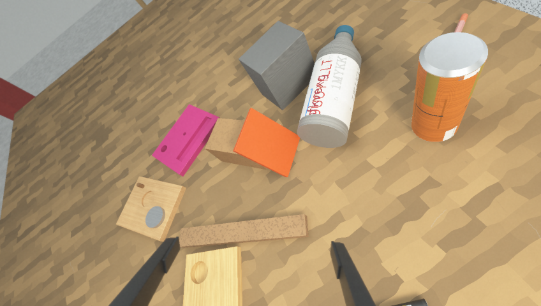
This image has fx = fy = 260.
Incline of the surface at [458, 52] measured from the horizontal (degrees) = 0
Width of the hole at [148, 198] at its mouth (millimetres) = 30
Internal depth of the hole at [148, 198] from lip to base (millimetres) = 4
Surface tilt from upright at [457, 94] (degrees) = 0
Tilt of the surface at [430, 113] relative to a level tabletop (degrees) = 90
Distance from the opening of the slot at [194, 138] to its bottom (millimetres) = 7
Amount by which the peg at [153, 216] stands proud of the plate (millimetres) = 6
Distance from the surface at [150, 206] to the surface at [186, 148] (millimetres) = 123
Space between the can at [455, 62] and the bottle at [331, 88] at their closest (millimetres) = 75
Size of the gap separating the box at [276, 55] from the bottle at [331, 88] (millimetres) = 6
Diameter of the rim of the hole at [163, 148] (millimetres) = 15
